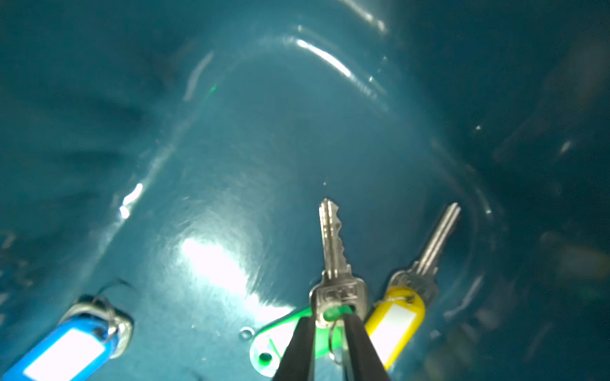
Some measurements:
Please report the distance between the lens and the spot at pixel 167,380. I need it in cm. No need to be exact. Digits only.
11
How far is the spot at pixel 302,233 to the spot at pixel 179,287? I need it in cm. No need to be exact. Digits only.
6
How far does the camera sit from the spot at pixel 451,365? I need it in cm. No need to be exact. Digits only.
10
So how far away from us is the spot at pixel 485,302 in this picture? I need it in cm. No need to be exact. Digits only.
10
